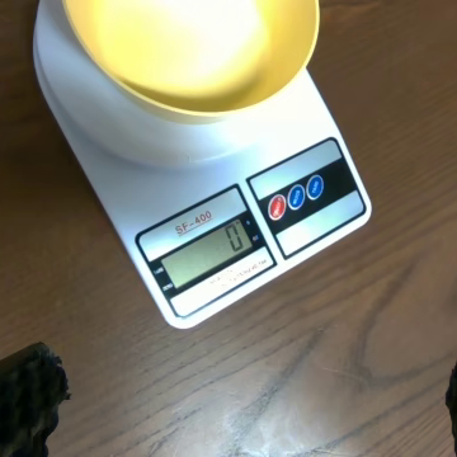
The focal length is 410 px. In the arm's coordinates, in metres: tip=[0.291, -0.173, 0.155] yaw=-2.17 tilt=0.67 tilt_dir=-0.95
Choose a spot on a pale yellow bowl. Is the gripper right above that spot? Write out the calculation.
Pale yellow bowl: at (201, 56)
Where the gripper would land: (189, 328)
Gap right in the image ≈ -0.004 m
Gap up in the image ≈ 0.148 m
Image right, in the arm's axes = (cos(yaw), sin(yaw)) = (cos(-2.17), sin(-2.17)) = (-0.564, -0.826)
Image up, in the arm's axes = (-sin(yaw), cos(yaw)) = (0.826, -0.564)
Move = gap right × image right + gap up × image up = -0.004 × (-0.564, -0.826) + 0.148 × (0.826, -0.564) = (0.125, -0.080) m
Target = tip + move = (0.291, -0.173) + (0.125, -0.080) = (0.416, -0.253) m
Distance to move = √(0.125² + (-0.080)²) = 0.148 m
Lined up (within 0.02 m)? 0.148 ≥ 0.02, so no
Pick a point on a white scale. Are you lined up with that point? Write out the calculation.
White scale: at (232, 194)
Where the gripper would land: (189, 328)
Gap right in the image ≈ 0.021 m
Gap up in the image ≈ 0.077 m
Image right, in the arm's axes = (cos(yaw), sin(yaw)) = (cos(-2.17), sin(-2.17)) = (-0.564, -0.826)
Image up, in the arm's axes = (-sin(yaw), cos(yaw)) = (0.826, -0.564)
Move = gap right × image right + gap up × image up = 0.021 × (-0.564, -0.826) + 0.077 × (0.826, -0.564) = (0.052, -0.061) m
Target = tip + move = (0.291, -0.173) + (0.052, -0.061) = (0.343, -0.234) m
Distance to move = √(0.052² + (-0.061)²) = 0.080 m
Lined up (within 0.02 m)? 0.080 ≥ 0.02, so no
